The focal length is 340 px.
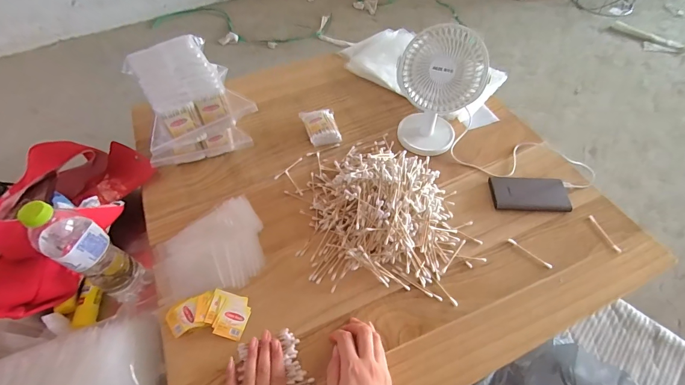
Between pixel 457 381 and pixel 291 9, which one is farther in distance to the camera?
pixel 291 9

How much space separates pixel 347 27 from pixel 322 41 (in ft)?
0.637

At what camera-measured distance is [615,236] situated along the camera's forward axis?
0.580 m

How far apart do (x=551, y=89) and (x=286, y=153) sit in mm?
1472

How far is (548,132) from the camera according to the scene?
1.512 m

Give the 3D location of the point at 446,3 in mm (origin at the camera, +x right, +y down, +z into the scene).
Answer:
(655, -1191, 2147)

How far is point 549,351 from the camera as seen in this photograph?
80.1 centimetres

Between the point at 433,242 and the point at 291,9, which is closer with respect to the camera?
the point at 433,242

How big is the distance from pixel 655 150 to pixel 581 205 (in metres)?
1.225

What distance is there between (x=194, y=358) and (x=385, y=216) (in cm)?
33.1

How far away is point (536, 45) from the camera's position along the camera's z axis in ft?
6.111

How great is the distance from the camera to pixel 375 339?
448 millimetres

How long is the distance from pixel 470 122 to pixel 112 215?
2.314 feet

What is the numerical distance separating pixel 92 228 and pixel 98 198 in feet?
0.565

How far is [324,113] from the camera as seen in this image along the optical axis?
0.718 meters

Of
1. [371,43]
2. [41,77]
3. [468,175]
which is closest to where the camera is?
[468,175]

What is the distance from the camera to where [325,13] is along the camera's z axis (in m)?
2.032

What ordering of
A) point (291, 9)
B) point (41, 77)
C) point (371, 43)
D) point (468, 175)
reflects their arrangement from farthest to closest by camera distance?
point (291, 9) > point (41, 77) > point (371, 43) > point (468, 175)

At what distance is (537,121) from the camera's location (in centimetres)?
153.6

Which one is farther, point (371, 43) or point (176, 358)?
point (371, 43)

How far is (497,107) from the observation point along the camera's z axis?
770 millimetres

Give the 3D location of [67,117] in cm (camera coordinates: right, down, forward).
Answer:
(-136.7, -37.6, 169.3)

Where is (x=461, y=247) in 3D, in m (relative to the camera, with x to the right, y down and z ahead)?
(0.196, 0.091, 0.562)
